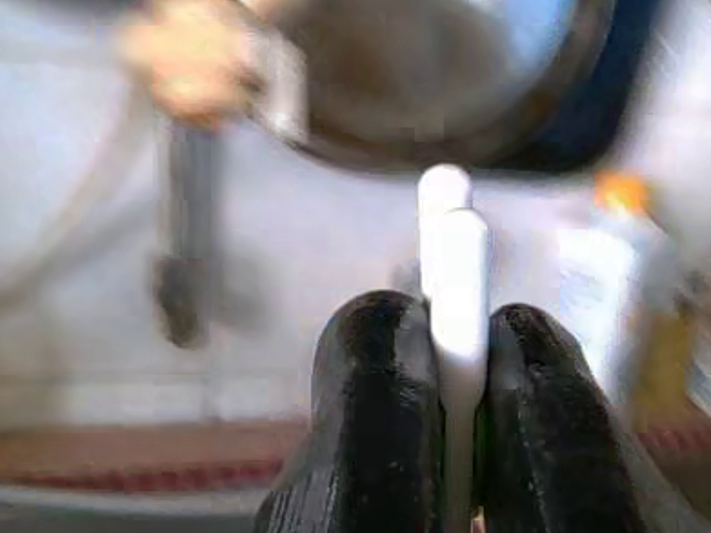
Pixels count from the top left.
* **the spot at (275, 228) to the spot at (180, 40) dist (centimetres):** 25.6
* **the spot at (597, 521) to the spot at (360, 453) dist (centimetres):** 2.1
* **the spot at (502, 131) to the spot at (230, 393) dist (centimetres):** 29.9
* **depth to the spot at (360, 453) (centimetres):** 6.6
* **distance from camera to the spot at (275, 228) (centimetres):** 56.4
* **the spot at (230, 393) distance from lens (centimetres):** 60.2
